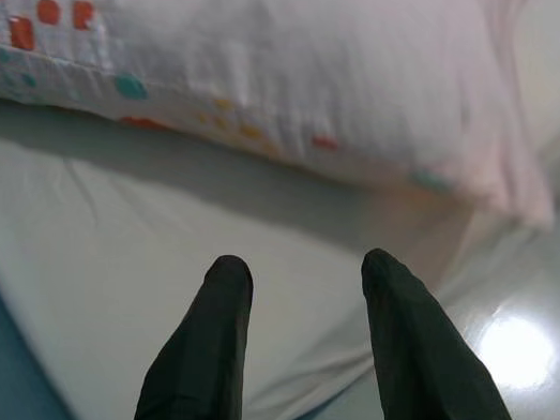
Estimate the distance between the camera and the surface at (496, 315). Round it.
0.71 m
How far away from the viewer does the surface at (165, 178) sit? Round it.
0.41 m
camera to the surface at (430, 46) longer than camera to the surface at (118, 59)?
no
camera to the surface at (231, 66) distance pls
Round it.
0.29 m
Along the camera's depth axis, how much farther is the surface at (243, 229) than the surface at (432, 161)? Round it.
0.12 m
